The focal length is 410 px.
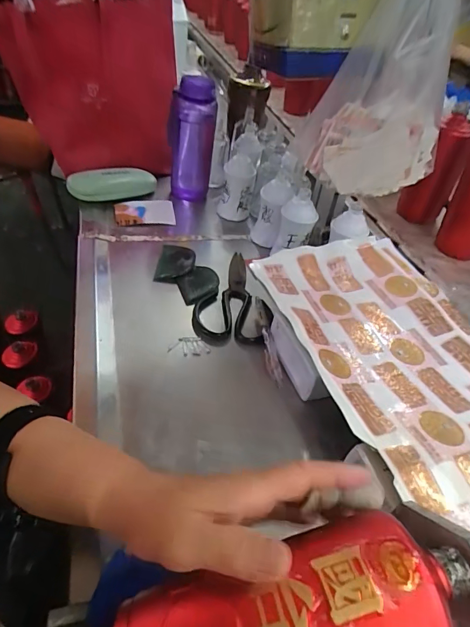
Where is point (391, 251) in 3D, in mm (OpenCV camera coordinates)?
(224, -88, 592)

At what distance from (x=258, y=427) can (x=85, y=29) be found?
2.020 feet

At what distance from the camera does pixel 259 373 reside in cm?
48.7

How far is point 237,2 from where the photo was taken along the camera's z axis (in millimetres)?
1388

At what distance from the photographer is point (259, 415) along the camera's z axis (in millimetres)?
476

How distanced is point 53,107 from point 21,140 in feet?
2.738

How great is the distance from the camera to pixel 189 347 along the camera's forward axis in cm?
49.7

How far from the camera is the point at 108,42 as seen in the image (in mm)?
622

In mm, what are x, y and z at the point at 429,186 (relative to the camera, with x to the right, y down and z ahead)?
(356, -233, 757)

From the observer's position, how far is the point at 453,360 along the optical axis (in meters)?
0.465

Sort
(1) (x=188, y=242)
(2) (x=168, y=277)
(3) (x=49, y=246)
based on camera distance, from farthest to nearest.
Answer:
1. (3) (x=49, y=246)
2. (1) (x=188, y=242)
3. (2) (x=168, y=277)

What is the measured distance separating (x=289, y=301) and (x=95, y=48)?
0.488 metres

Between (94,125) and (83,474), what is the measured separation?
2.006ft

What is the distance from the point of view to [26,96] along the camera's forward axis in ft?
2.251

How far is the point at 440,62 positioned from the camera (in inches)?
18.06

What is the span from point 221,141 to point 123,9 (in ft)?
0.784

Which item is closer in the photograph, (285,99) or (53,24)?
(53,24)

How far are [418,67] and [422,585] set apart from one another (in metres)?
0.492

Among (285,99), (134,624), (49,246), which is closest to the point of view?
(134,624)

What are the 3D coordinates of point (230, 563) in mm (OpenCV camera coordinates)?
(-2, 126, 208)

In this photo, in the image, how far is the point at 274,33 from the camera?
1.498 ft

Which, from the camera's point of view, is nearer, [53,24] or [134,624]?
[134,624]

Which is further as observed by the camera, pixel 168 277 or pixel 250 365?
pixel 168 277
